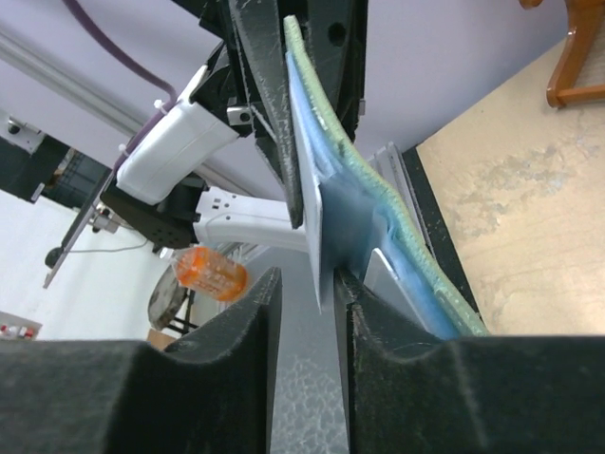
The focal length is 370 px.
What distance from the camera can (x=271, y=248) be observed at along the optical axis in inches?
36.06

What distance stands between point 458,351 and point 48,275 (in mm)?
1362

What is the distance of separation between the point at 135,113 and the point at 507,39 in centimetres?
64.7

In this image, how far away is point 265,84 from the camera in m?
0.159

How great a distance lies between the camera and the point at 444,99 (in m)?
0.675

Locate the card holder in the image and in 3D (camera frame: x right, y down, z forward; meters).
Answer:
(398, 237), at (0.024, 0.003, 0.094)

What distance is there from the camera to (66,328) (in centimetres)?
242.7

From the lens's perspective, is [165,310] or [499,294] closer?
[499,294]

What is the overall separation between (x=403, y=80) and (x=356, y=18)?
1.694 ft

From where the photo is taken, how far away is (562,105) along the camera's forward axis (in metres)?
0.501

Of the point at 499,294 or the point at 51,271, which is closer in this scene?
the point at 499,294

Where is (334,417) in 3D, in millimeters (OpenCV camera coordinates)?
(47, 280, 540)

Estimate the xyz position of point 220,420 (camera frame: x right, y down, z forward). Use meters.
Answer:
(-0.013, 0.032, 0.061)

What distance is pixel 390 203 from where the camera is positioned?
0.095 metres

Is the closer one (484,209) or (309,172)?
(309,172)

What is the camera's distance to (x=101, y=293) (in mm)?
2686

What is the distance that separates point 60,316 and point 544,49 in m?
2.844

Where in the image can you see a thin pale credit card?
(312, 228)

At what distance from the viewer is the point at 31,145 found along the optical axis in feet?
3.315
